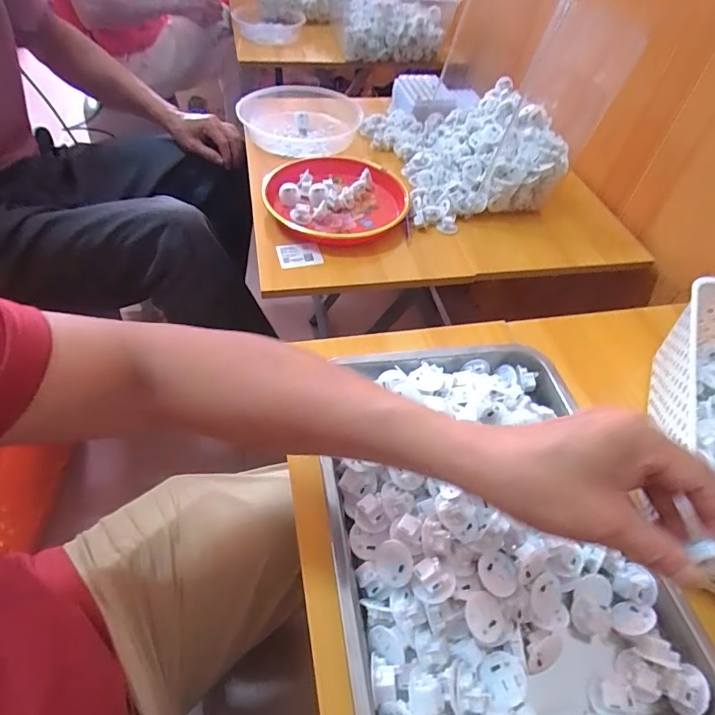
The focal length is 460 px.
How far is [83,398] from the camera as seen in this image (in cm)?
29.3

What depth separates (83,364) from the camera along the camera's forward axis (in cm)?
29.5

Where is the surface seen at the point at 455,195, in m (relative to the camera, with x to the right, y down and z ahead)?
(0.157, -0.259, 0.739)

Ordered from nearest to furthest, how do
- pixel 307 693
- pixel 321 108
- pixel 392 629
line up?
pixel 392 629, pixel 307 693, pixel 321 108

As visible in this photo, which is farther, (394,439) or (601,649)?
(601,649)

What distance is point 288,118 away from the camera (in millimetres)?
931

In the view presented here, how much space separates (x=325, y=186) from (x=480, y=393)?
0.451 m

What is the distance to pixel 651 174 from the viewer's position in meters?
0.721

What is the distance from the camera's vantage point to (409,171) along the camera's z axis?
0.812 metres

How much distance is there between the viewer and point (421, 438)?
0.267m

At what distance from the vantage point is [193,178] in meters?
0.893

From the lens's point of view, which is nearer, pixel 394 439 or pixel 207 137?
pixel 394 439

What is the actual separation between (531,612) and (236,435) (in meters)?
0.261

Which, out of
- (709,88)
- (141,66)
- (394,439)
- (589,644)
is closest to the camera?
(394,439)

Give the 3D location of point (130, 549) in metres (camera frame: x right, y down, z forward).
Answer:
(-0.206, 0.174, 0.419)

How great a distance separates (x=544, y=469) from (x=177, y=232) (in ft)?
1.966

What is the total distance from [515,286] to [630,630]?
2.202 feet

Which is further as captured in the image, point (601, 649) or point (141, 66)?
point (141, 66)

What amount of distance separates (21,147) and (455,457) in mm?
872

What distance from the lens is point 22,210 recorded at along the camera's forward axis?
2.352 ft

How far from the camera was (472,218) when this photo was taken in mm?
745

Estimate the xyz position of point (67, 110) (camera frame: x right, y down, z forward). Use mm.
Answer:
(-756, -642, 1206)

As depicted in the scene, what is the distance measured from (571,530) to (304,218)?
57.2cm
